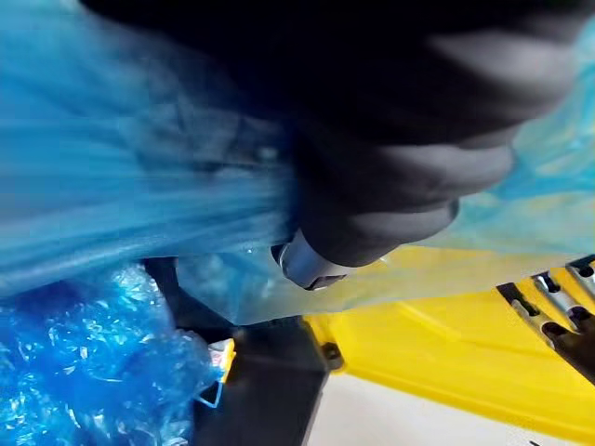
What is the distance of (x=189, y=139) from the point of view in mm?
103

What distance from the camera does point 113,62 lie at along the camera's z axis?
8.2cm

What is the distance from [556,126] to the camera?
0.078 metres

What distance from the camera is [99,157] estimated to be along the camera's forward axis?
4.26 inches

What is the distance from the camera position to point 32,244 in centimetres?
10.7

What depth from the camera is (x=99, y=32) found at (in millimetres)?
68

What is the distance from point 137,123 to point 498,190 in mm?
132

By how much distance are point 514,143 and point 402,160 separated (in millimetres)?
42

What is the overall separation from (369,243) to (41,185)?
0.403 ft

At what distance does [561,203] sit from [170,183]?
17.7cm

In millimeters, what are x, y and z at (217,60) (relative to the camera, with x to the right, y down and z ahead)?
(-20, -38, 63)

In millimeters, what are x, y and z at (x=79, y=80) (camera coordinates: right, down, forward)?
(-69, -46, 86)

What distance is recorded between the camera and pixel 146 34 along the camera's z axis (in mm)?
66

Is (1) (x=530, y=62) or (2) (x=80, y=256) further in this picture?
(2) (x=80, y=256)

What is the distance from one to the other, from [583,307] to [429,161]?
25.5 centimetres

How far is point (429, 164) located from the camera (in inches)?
2.70

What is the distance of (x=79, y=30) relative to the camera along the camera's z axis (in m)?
0.065

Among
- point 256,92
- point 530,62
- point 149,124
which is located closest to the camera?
point 530,62

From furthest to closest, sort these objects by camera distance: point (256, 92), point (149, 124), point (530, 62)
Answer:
1. point (149, 124)
2. point (256, 92)
3. point (530, 62)

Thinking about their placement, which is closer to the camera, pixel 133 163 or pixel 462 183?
pixel 462 183

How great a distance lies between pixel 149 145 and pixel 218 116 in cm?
3.3

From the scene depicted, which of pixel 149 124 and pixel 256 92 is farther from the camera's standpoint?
pixel 149 124

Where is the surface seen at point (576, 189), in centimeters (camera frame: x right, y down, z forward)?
(12.7, -2.0, 13.0)
